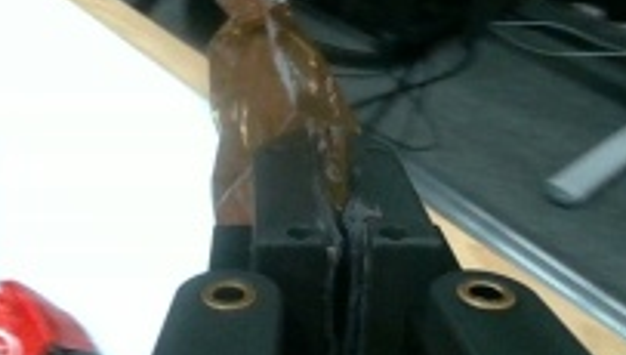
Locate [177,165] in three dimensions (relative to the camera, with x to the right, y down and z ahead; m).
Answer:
(-0.092, -0.008, 0.443)

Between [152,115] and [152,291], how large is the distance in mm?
164

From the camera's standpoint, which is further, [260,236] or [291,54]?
[291,54]

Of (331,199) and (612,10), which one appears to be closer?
(331,199)

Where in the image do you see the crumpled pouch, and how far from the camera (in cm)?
[269,91], 12.0 cm

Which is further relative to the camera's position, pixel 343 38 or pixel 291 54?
pixel 343 38

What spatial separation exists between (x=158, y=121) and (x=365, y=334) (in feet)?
1.364

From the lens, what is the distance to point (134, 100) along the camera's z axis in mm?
495

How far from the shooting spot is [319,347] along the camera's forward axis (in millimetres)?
81

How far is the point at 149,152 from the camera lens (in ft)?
1.475

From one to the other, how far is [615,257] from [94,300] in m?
1.222

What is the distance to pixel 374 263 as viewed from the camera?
0.260ft

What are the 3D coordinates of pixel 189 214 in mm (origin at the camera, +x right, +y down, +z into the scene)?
(-77, 23, 410)

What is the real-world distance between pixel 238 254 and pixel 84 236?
1.068ft

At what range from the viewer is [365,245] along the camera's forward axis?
8.1 centimetres

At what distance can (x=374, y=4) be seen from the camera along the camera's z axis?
166.5 cm

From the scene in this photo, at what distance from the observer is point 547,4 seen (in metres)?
2.119

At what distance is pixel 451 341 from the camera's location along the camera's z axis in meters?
0.069
